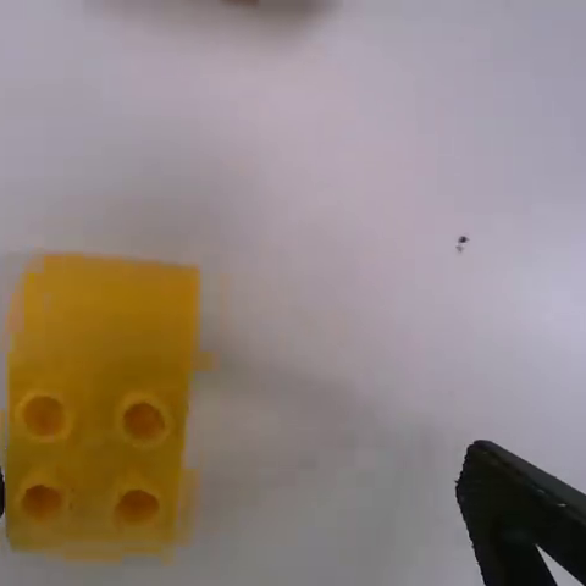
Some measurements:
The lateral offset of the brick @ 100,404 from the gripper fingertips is 2.3 cm to the left.
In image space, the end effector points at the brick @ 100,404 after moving up.
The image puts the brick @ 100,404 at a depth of 8.2 cm.
